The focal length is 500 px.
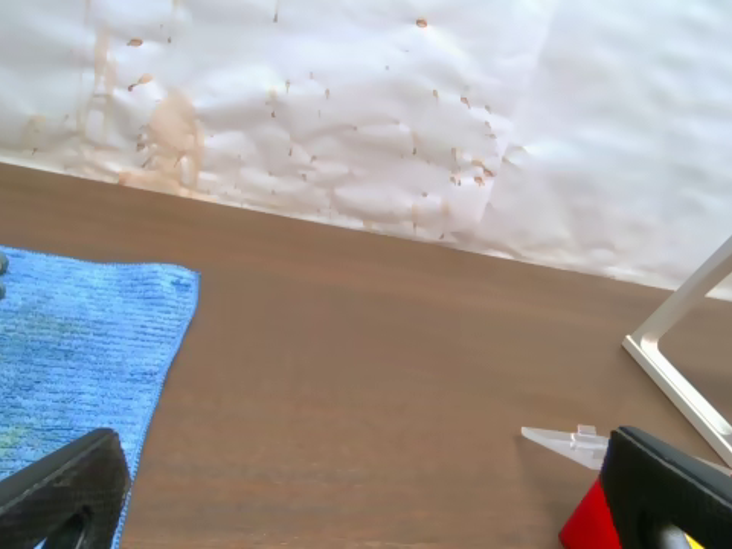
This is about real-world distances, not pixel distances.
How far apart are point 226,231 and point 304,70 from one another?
197 mm

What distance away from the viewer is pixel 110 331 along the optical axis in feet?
1.15

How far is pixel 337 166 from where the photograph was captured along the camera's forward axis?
1.959 feet

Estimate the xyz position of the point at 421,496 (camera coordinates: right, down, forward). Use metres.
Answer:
(0.034, 0.137, 0.306)

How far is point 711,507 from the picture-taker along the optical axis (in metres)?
0.07

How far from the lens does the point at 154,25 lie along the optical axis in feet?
1.66

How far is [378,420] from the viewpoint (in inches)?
13.88

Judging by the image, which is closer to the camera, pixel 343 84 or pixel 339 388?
pixel 339 388

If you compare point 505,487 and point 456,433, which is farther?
point 456,433

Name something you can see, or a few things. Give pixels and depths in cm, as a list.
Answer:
- cloth (28,380): 29.5 cm
- tip box (580,523): 29.5 cm

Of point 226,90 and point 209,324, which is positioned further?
point 226,90

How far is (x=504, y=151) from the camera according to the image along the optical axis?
0.62m

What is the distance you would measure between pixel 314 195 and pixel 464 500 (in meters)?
0.40

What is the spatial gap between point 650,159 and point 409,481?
0.56 meters

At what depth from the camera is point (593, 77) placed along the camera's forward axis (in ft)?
1.94

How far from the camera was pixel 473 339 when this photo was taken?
0.48m

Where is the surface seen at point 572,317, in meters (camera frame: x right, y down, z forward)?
(0.236, 0.050, 0.573)

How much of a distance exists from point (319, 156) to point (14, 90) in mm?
334
